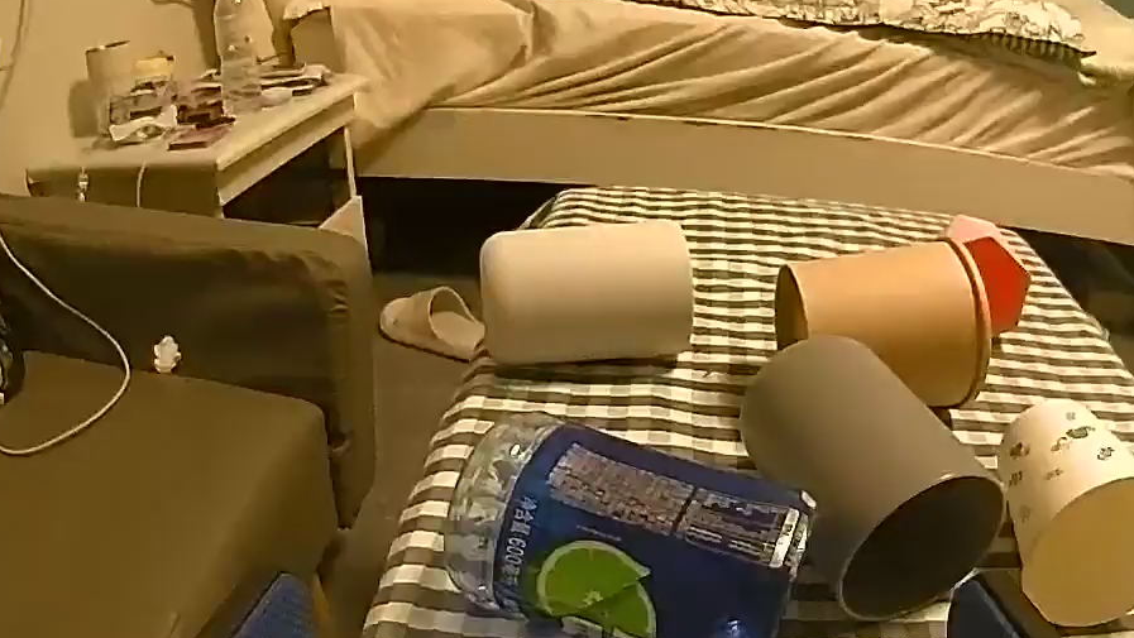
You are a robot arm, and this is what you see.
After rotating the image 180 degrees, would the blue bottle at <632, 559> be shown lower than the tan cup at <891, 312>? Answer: no
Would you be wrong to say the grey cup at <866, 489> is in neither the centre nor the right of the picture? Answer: yes
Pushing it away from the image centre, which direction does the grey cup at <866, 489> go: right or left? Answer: right
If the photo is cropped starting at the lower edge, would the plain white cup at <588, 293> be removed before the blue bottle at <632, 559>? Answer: no
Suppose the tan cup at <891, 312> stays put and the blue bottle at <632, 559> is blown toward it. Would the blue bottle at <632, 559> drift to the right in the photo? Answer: yes
